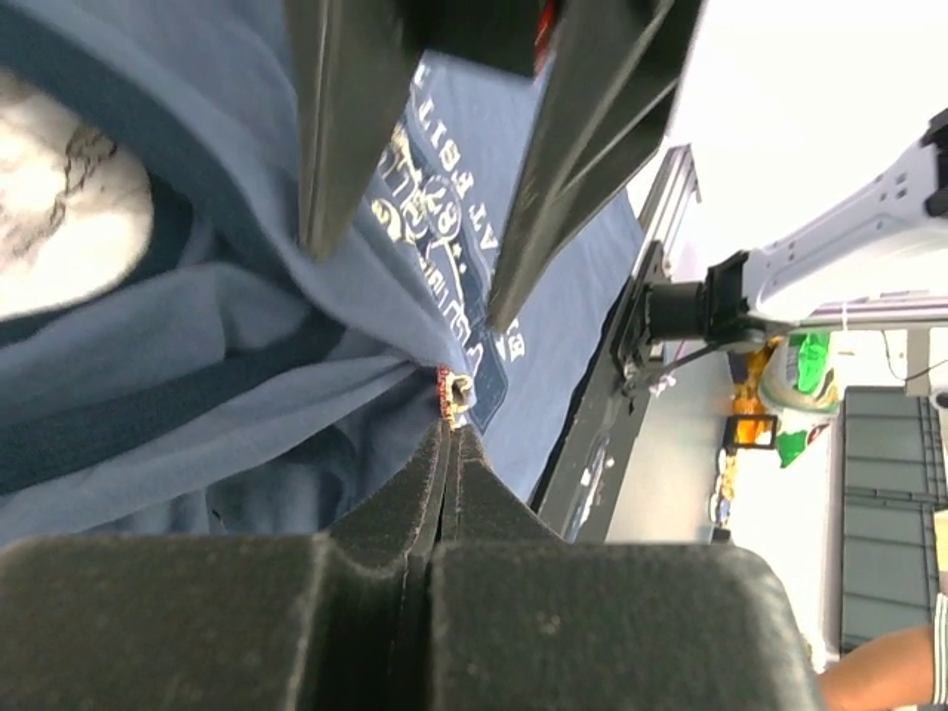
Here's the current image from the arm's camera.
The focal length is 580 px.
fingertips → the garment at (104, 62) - 142 mm.
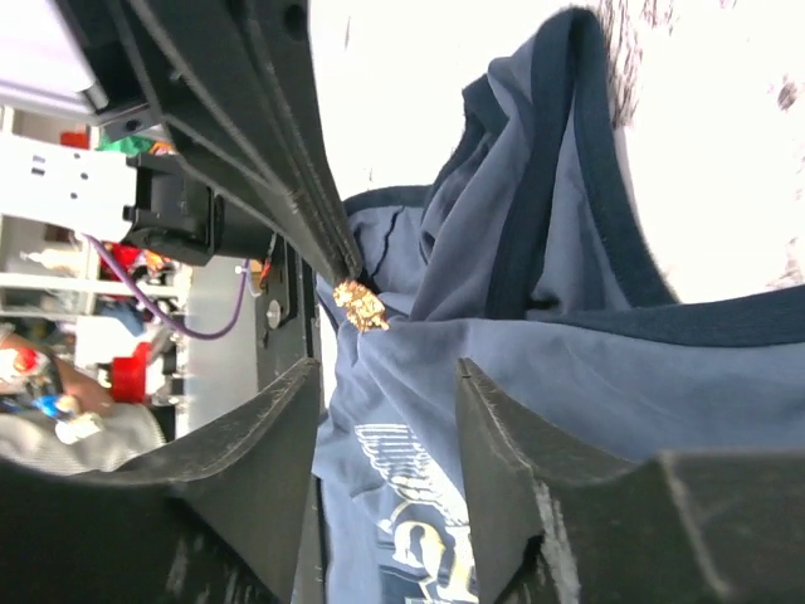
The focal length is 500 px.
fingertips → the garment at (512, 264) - 87 mm.
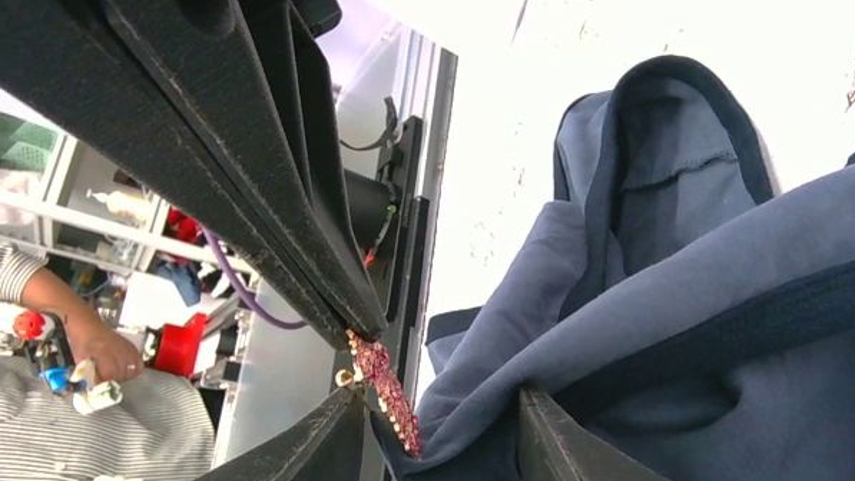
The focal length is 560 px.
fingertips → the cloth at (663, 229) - 153 mm.
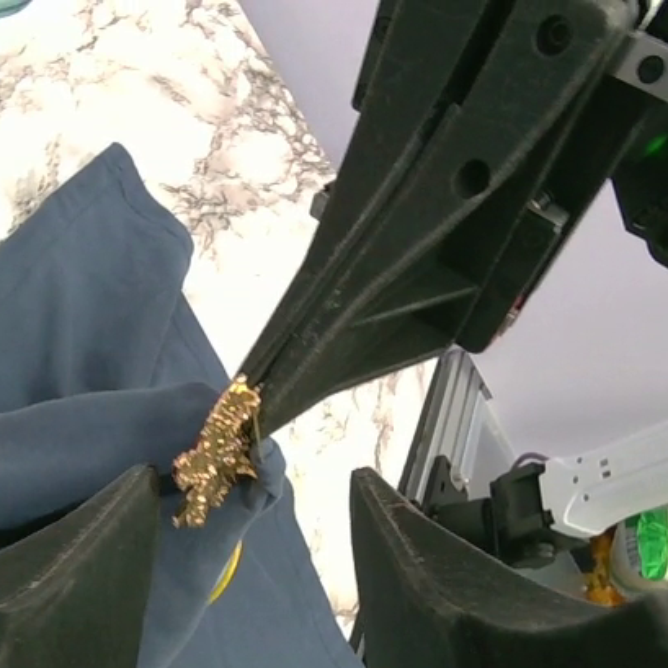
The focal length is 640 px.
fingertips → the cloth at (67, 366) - 239 mm.
